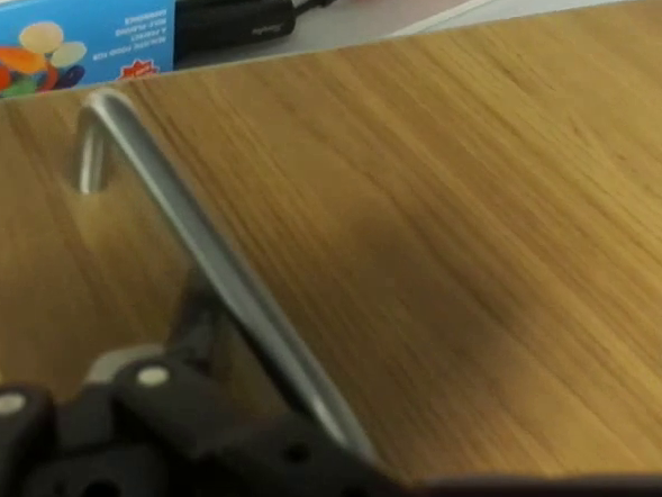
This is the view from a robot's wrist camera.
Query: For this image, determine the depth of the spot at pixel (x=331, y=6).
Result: About 93.3 centimetres.
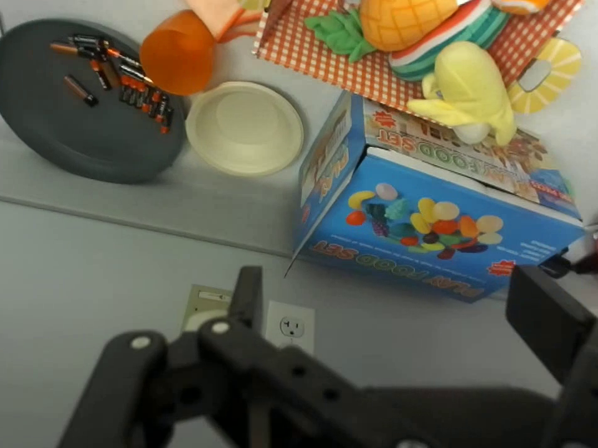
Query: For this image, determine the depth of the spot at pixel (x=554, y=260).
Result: About 76.9 centimetres.
